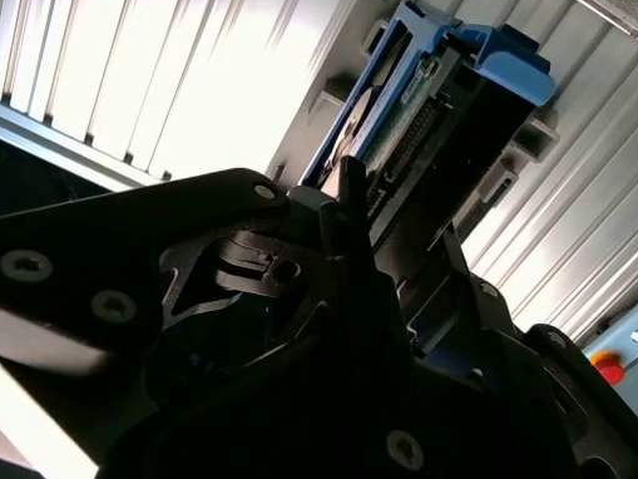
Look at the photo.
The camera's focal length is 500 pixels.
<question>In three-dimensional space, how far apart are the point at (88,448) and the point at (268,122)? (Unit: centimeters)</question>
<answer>42.4cm</answer>
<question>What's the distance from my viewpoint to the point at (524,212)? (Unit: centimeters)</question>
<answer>48.6cm</answer>
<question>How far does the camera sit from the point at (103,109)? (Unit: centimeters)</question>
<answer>47.3cm</answer>
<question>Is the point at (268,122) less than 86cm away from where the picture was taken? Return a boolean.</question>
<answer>true</answer>
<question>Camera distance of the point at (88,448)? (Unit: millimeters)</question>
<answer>63mm</answer>
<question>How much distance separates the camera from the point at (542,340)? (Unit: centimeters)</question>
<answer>11.6cm</answer>
